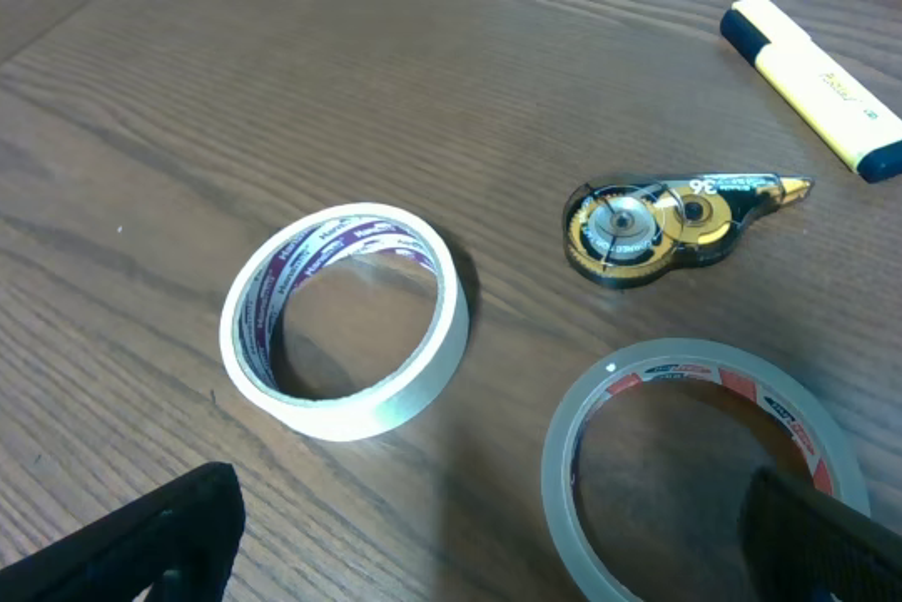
**alignment move for the yellow highlighter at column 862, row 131?**
right 152 millimeters, then up 38 millimeters

**How far forward is the yellow highlighter, measured from the fingertips along where the gripper points?**
155 millimeters

**Distance from the end of the fingers to the white tape roll at column 358, row 228, please.**
156 millimeters

